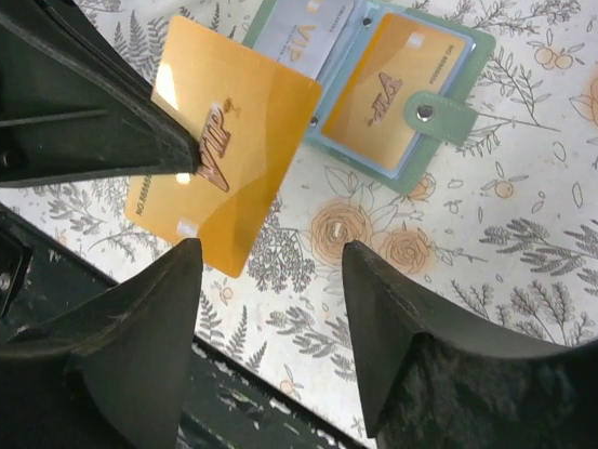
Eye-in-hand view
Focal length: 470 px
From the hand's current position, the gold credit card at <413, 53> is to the right.
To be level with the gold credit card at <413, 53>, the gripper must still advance 0.162 meters.
